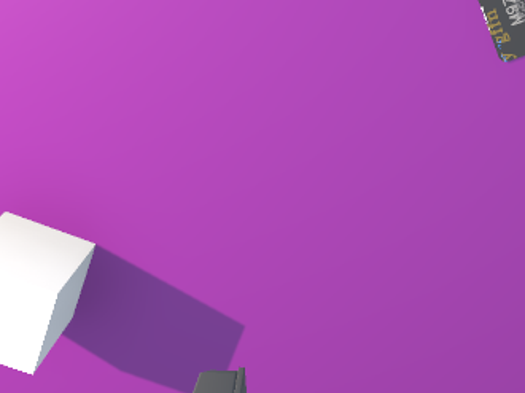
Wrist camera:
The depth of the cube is 0.319 m.
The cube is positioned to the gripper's left.
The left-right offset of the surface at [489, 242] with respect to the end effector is 0.049 m right.
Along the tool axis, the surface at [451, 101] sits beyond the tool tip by 0.196 m.
